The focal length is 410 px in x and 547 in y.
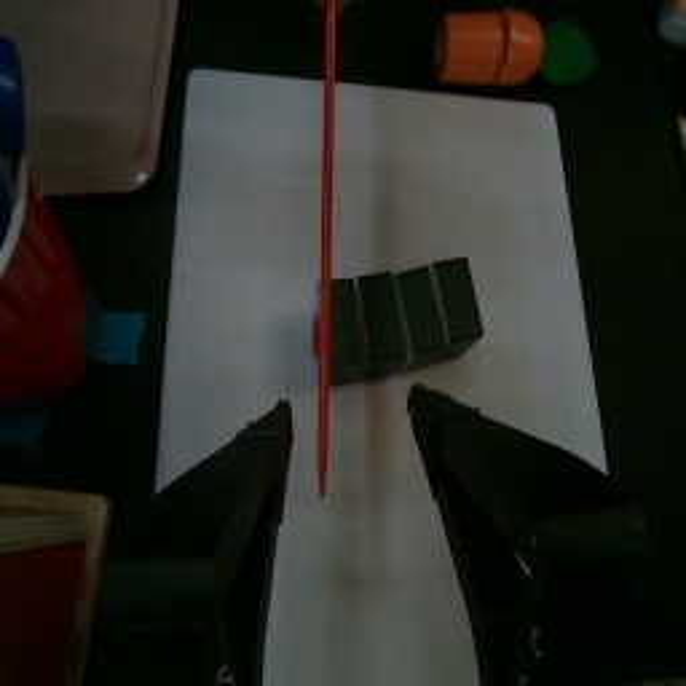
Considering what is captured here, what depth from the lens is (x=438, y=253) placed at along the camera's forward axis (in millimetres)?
276

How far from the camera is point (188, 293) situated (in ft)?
0.835

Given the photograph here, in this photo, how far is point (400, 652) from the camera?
0.226m

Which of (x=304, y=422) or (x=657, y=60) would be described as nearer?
(x=304, y=422)

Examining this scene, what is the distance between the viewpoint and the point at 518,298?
277mm

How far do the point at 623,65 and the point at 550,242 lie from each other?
144mm

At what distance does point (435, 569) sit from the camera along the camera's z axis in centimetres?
23.6

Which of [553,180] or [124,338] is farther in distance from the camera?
[553,180]

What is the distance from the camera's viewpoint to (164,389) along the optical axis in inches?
9.51

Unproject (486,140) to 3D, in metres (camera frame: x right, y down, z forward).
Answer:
(0.104, -0.114, 0.298)

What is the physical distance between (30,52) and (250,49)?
0.484 ft

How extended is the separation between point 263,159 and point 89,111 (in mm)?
120

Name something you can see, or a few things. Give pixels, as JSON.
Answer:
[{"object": "sushi roll", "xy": [405, 317]}]

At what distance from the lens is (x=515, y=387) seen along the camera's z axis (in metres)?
0.264

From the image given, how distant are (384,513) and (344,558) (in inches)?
1.18

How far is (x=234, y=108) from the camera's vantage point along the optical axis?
283 mm

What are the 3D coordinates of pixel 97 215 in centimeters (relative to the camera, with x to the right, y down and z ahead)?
(-15.7, -6.4, 26.1)
